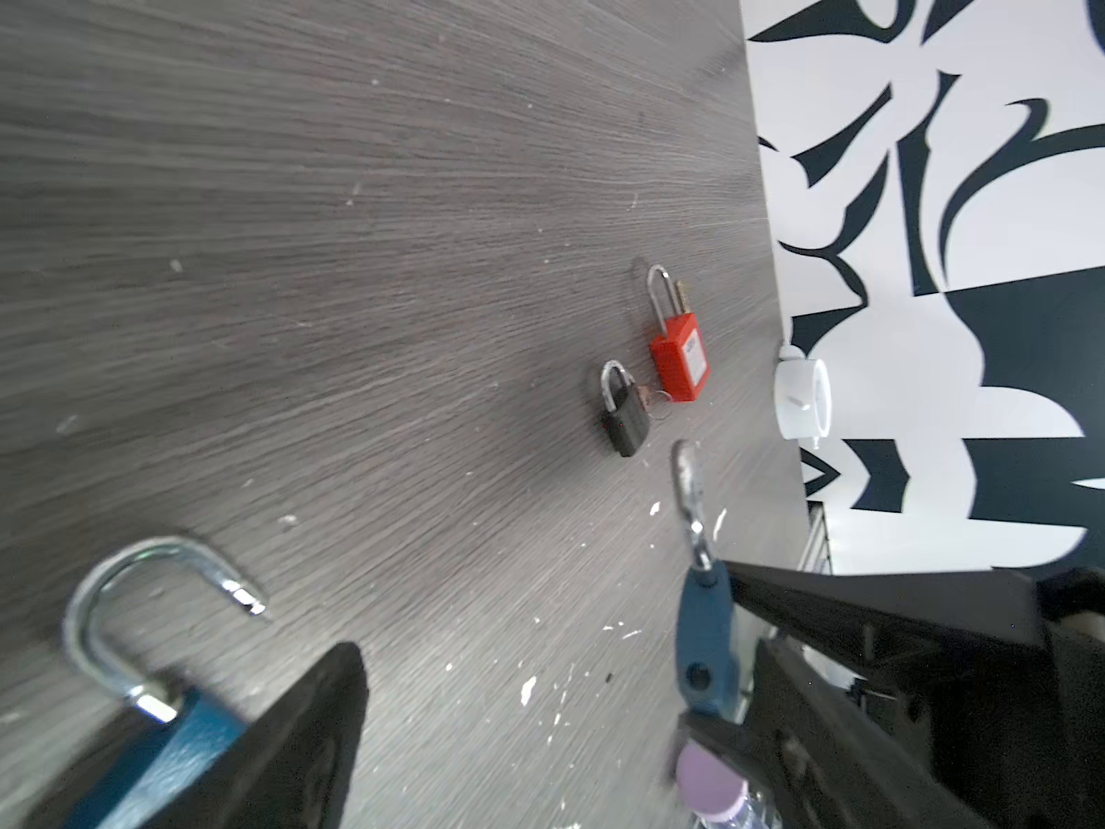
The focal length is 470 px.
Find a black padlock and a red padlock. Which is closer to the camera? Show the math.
Black padlock: pixel (623, 419), depth ≈ 26.5 cm
Red padlock: pixel (680, 352), depth ≈ 30.7 cm
Comparison: 26.5 < 30.7
Answer: black padlock
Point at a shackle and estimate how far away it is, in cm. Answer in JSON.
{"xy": [119, 676], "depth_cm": 10.5}
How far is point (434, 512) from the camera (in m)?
0.179
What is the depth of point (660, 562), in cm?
31.2
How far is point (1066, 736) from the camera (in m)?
0.106
